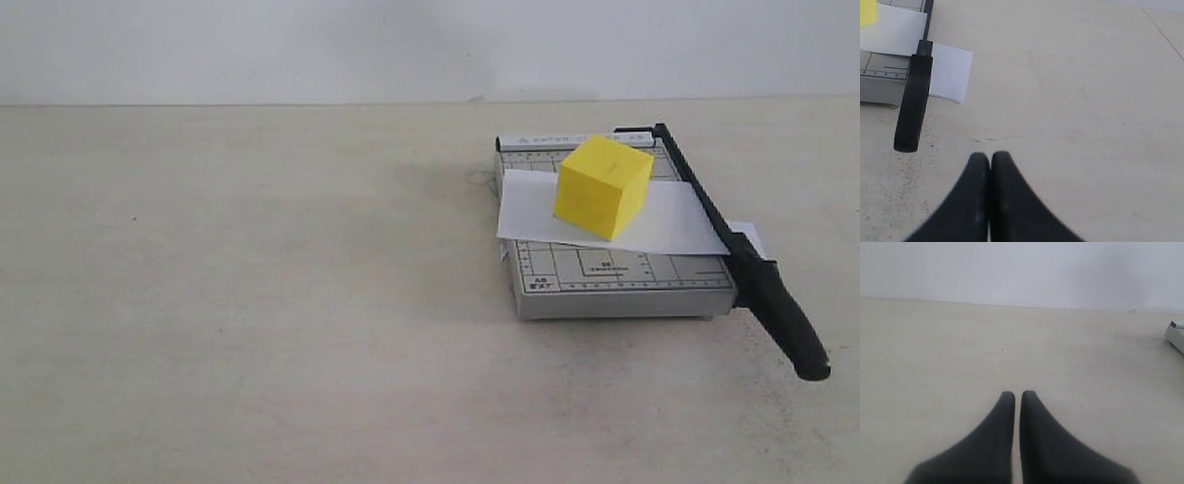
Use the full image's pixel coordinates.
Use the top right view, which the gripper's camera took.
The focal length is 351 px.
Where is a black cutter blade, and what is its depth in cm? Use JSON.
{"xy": [916, 87], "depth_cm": 29.5}
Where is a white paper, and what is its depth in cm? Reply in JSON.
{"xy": [886, 34], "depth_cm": 40.1}
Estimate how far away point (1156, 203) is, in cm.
32.9
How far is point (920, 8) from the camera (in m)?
0.467
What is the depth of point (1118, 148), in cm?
37.8
